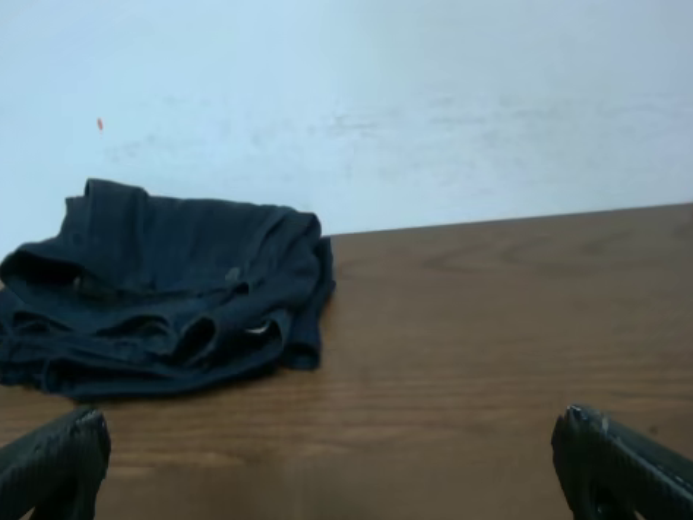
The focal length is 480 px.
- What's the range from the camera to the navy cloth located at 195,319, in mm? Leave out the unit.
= 331
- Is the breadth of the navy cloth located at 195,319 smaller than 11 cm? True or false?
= false
